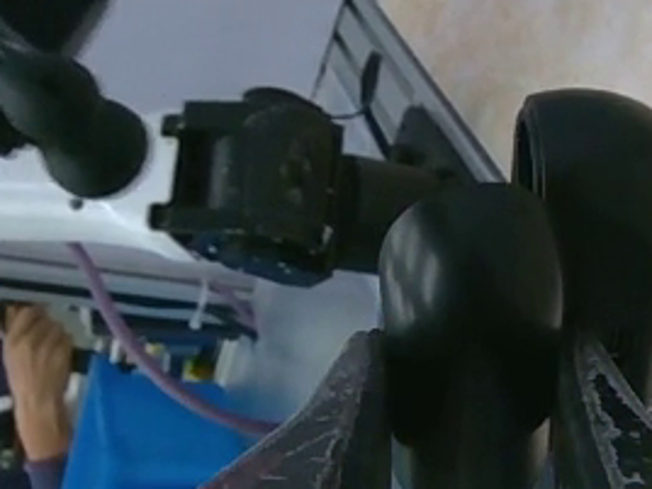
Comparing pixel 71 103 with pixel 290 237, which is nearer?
pixel 71 103

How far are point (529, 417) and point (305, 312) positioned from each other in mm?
681

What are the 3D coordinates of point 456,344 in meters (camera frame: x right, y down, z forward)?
(0.016, 0.012, 0.124)

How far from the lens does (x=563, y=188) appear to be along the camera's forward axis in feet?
0.420

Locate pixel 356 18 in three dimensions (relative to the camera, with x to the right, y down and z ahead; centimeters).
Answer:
(2.5, -17.1, 79.6)

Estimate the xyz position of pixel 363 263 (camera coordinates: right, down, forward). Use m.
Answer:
(0.022, 0.010, 0.561)

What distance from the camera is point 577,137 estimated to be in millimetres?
129

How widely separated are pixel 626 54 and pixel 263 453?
38.4cm

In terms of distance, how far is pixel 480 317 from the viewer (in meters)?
0.122

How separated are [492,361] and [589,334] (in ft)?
0.062

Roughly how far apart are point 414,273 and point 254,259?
1.324 feet

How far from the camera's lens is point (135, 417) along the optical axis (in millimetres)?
873

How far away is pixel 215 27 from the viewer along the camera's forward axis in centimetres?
82.3

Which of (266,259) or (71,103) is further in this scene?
(266,259)

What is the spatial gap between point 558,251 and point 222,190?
39.4 cm

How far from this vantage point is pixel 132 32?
0.813 metres

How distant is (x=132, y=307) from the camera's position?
3.054 ft

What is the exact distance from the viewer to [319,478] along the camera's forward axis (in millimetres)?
97

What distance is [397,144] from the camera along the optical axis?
0.663 m

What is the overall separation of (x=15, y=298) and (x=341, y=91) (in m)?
0.313
